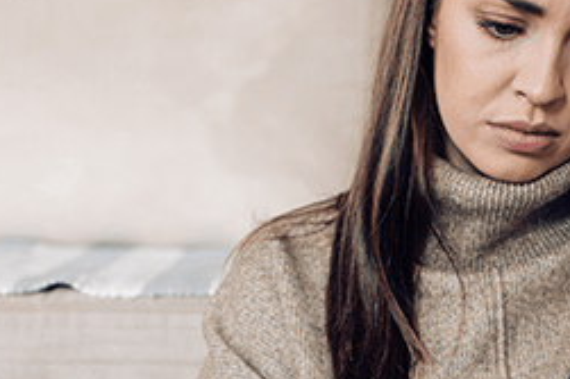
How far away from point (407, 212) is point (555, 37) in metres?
0.17

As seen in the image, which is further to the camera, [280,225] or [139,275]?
[139,275]

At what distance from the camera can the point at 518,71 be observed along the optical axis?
2.08 feet

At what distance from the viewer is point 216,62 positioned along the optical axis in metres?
1.47

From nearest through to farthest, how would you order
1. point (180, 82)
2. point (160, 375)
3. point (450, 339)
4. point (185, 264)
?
point (450, 339) < point (160, 375) < point (185, 264) < point (180, 82)

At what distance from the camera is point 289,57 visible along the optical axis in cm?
148

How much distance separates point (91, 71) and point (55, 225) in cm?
26

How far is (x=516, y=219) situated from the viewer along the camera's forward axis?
26.9 inches

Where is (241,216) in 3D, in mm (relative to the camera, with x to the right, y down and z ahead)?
(-67, 43, 1407)

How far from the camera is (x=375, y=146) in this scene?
2.39ft

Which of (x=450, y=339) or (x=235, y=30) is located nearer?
(x=450, y=339)

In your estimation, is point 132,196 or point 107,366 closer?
point 107,366

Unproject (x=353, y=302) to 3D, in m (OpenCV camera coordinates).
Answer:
(0.05, 0.09, 0.67)

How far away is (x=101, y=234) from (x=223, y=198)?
21 cm

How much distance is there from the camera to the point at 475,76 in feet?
2.14

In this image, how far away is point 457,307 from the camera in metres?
0.69

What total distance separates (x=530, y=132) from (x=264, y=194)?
2.57ft

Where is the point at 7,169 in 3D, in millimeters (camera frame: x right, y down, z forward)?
(-445, -32, 1461)

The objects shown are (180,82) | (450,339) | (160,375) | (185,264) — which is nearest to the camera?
(450,339)

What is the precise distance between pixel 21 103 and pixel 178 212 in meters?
0.32

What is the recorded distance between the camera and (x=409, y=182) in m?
0.71

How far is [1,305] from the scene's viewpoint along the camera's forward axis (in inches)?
41.5

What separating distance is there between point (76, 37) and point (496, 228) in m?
1.00
